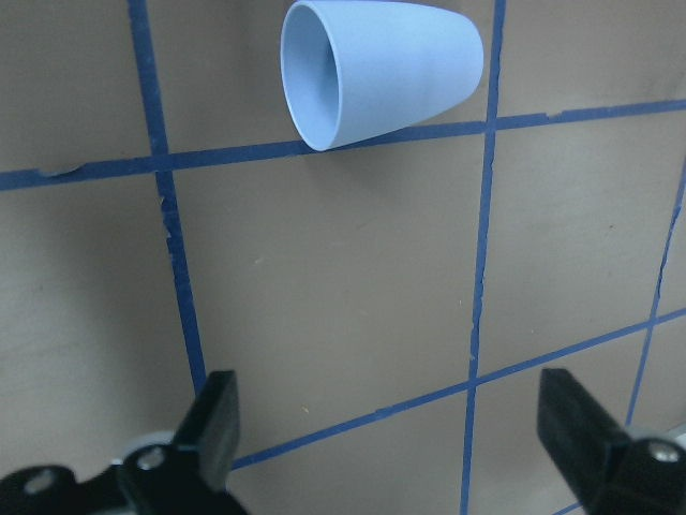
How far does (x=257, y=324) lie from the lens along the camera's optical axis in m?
0.362

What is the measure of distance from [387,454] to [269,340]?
179 millimetres

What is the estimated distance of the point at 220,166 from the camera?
1.026ft

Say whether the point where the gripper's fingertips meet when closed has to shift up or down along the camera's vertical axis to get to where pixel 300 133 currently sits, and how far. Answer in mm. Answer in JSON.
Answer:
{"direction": "up", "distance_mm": 112}

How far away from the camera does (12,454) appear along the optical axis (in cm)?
32.3

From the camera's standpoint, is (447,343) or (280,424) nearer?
(280,424)

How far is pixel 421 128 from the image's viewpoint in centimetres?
35.9

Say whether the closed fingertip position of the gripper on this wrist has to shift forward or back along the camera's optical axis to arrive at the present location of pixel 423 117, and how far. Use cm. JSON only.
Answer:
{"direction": "forward", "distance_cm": 13.5}

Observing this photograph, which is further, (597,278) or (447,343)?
(597,278)

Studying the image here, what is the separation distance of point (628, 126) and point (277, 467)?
421 mm

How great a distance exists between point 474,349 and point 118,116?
344mm

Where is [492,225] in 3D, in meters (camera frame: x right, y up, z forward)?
(0.117, 0.025, 0.417)

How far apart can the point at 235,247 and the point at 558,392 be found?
9.73 inches

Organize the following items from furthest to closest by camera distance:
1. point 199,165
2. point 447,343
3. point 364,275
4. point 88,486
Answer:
point 447,343 → point 364,275 → point 199,165 → point 88,486

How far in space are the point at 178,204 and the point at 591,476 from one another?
269 mm

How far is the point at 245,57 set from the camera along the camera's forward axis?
297 millimetres

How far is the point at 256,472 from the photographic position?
409 mm

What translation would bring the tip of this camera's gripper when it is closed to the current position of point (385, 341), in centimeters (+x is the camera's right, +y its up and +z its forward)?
(1.6, -3.2, 25.6)

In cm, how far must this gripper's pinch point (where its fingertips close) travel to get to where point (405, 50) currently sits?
17.7

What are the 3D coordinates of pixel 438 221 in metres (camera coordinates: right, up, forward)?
(0.068, 0.027, 0.394)

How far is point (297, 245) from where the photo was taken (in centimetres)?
35.3

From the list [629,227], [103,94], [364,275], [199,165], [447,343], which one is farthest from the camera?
[629,227]

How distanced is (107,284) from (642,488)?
30.3 cm

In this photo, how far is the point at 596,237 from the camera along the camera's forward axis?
1.554ft

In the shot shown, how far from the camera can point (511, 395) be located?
507 mm

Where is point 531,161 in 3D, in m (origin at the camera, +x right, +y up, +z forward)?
(0.147, 0.077, 0.410)

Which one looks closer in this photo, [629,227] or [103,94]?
[103,94]
